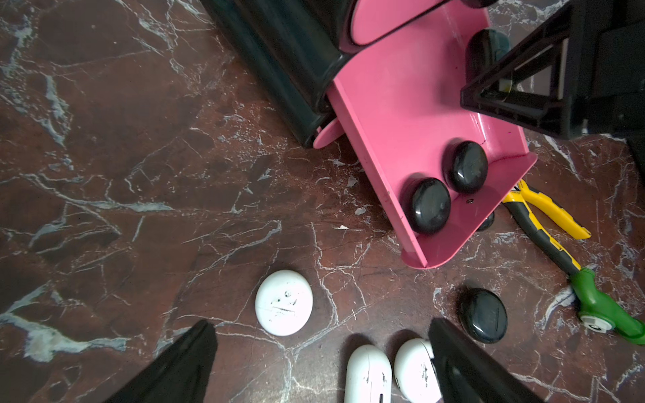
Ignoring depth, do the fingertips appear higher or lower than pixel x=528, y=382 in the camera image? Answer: Higher
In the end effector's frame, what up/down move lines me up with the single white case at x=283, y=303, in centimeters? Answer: Down by 6.9 centimeters
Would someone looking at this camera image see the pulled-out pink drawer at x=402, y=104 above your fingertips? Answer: Yes
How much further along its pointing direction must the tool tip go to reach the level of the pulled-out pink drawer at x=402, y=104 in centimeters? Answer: 15.9 centimeters
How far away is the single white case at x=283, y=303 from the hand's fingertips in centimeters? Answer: 10.4 centimeters
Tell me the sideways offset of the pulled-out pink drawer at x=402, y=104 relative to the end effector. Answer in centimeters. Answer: Right by 7.3 centimeters
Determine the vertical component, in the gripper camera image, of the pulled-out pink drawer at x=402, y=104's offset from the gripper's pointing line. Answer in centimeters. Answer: Up by 6.8 centimeters
